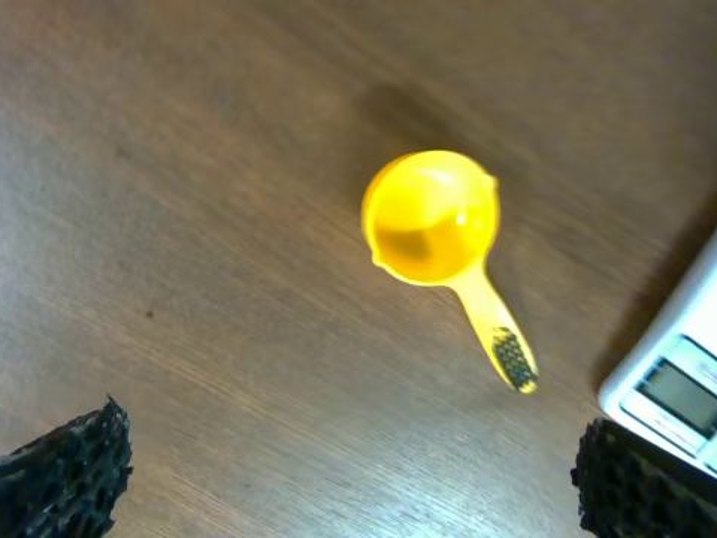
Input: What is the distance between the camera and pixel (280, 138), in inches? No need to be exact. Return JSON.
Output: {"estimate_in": 10}
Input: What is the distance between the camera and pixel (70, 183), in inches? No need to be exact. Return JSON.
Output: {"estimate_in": 9}
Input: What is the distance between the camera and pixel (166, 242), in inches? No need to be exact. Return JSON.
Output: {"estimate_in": 10}
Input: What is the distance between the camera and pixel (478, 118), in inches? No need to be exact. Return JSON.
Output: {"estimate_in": 10}
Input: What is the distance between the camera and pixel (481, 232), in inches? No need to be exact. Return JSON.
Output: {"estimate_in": 10}
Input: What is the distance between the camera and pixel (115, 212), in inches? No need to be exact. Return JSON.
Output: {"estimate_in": 10}
